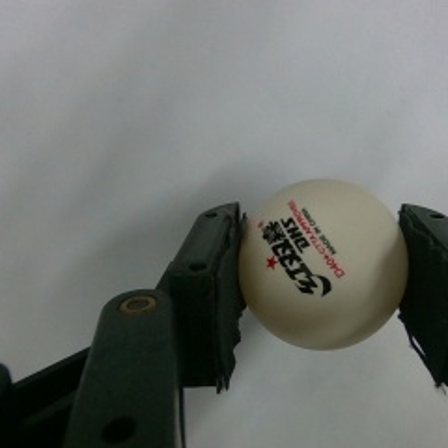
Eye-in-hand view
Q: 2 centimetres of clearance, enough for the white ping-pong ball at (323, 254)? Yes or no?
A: No.
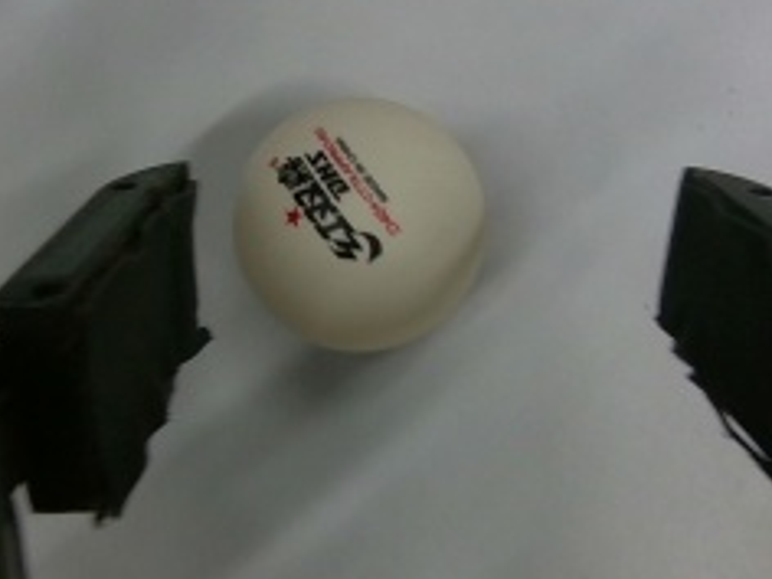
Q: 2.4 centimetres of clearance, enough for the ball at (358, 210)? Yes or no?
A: No.
